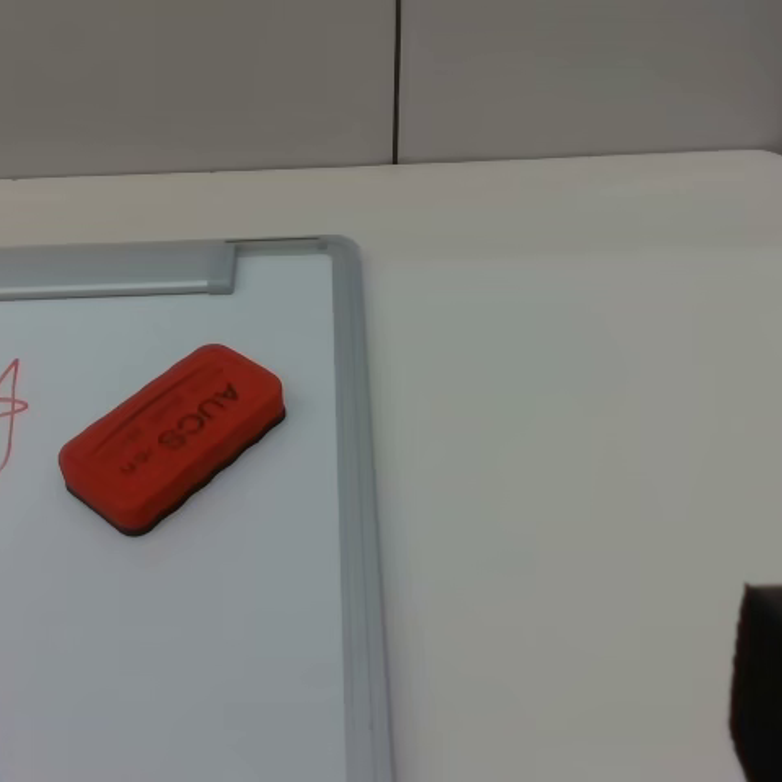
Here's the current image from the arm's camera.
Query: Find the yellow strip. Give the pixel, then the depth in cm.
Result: I don't see the yellow strip anywhere in the frame.
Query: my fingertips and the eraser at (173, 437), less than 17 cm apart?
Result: nope
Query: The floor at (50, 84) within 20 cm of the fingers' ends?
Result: I don't see any floor in this image.
